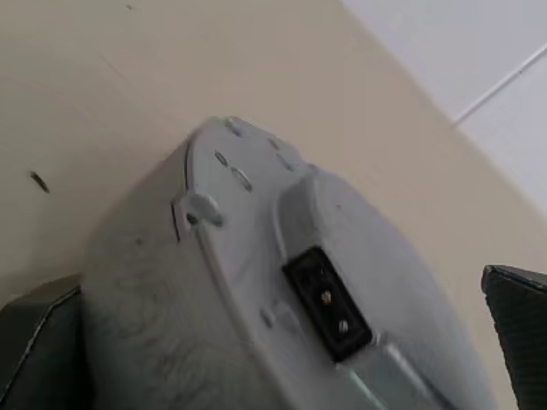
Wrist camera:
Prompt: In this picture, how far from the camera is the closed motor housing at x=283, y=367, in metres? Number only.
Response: 0.065

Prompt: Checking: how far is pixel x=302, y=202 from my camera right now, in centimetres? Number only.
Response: 9.1

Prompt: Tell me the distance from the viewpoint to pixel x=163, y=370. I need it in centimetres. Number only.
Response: 7.1

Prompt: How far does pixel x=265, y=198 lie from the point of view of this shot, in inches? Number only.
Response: 3.7

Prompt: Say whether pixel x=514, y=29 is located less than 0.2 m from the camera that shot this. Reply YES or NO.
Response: NO

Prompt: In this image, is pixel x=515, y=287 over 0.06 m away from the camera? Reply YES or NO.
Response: YES

